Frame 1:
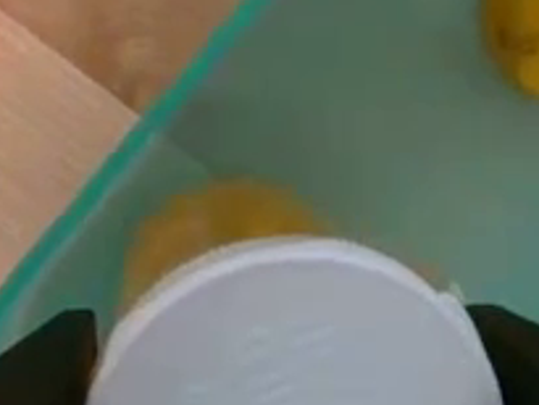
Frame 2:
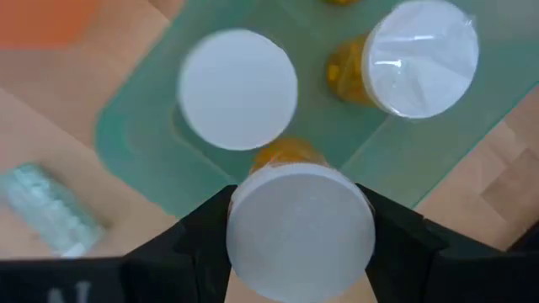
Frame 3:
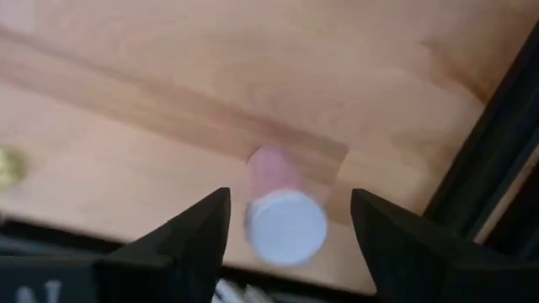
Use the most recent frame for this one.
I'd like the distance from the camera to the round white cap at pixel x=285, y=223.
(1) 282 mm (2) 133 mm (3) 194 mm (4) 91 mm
(4) 91 mm
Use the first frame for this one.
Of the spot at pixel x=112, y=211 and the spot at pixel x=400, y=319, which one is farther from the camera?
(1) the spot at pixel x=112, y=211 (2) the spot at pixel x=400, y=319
(1) the spot at pixel x=112, y=211
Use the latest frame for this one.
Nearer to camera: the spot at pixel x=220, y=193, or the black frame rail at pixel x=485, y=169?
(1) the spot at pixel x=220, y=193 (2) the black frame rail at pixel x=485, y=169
(1) the spot at pixel x=220, y=193
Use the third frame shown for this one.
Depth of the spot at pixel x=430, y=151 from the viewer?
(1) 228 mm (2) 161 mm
(2) 161 mm
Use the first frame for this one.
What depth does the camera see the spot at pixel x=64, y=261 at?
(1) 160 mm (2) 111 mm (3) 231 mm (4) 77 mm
(1) 160 mm
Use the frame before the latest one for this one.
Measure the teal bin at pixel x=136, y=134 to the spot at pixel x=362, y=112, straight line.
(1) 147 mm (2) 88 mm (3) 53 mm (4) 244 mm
(1) 147 mm
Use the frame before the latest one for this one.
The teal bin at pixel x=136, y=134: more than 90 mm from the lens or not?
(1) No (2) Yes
(2) Yes
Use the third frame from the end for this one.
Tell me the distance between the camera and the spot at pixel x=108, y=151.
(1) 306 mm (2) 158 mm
(2) 158 mm
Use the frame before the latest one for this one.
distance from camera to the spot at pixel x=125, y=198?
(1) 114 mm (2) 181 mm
(2) 181 mm
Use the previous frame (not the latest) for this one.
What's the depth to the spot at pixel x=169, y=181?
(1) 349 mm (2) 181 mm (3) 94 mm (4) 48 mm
(2) 181 mm
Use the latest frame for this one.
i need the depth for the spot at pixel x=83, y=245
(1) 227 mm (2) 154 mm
(2) 154 mm
